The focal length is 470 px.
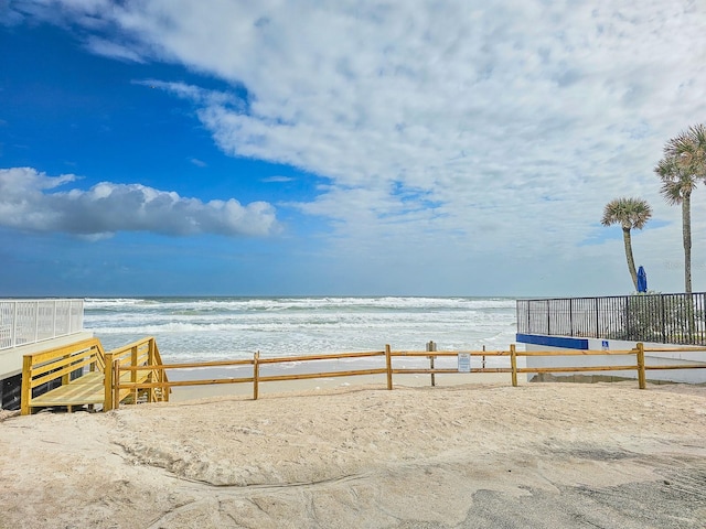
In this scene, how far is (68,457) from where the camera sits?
20.9ft

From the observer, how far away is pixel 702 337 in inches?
471

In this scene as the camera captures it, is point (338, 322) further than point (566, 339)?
Yes

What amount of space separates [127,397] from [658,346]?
13.1 metres

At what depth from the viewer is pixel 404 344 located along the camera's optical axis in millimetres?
27484

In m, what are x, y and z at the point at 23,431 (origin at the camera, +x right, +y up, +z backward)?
(-5.35, -2.71, -7.65)

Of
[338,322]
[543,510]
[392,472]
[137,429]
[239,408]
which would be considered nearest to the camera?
[543,510]

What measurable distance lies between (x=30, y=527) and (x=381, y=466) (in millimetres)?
3828

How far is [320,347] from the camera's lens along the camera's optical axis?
2642 centimetres

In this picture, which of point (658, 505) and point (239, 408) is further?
point (239, 408)

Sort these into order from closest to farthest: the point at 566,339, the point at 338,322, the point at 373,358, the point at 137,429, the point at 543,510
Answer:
the point at 543,510
the point at 137,429
the point at 566,339
the point at 373,358
the point at 338,322

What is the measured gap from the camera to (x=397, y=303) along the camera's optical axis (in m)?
71.6

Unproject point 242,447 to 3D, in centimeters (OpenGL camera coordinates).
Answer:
(-160, -265, -679)

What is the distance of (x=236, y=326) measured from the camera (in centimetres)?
3819

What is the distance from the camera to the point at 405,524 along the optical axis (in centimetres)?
455

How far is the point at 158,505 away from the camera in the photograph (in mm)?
5047

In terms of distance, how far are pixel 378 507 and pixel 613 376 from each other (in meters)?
10.5

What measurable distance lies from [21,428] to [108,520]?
4470 millimetres

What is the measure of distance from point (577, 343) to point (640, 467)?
9.32m

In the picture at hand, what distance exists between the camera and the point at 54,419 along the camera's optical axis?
849cm

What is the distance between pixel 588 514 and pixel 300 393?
7.43m

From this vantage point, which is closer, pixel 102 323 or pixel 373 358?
pixel 373 358

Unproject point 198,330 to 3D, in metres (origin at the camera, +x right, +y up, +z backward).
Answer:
(-11.90, -5.04, -36.16)
